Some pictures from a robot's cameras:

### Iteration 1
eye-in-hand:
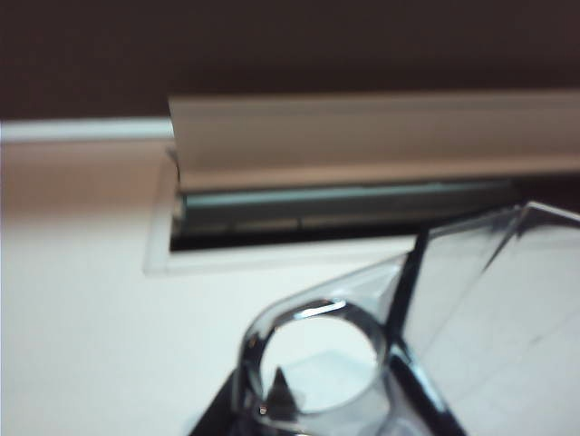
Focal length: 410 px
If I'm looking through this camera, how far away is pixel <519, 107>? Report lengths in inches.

The depth is 13.3 inches.

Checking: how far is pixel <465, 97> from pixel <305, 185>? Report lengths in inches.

That's roughly 5.6 inches.


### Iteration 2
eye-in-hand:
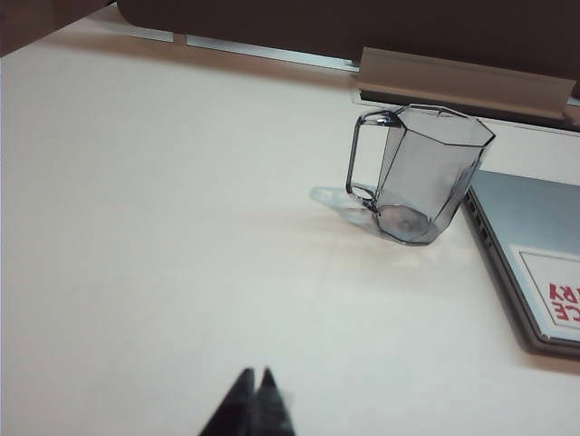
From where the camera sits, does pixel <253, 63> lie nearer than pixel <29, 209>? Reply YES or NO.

NO

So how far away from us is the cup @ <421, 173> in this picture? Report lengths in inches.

Maybe 12.6 inches.

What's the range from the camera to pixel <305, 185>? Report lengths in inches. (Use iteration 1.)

Roughly 12.8 inches from the viewpoint.

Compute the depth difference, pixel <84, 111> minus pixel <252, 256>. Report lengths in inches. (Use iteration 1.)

That's about 2.6 inches.

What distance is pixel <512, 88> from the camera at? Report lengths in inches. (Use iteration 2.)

Maybe 28.0 inches.

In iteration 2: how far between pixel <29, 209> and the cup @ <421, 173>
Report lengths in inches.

Around 12.5 inches.

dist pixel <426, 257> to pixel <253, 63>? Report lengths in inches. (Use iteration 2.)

I'd say 19.7 inches.

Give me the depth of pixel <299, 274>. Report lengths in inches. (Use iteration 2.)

That's 12.6 inches.

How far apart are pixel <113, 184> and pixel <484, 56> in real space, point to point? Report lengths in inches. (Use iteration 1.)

Around 12.4 inches, point to point.

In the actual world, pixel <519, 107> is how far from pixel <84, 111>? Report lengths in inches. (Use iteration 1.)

Roughly 13.8 inches in a straight line.

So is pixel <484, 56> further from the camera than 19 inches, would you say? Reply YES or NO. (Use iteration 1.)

NO

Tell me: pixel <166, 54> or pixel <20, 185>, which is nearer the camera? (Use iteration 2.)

Going with pixel <20, 185>.

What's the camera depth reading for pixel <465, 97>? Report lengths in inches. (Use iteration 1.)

It's roughly 12.8 inches from the lens.

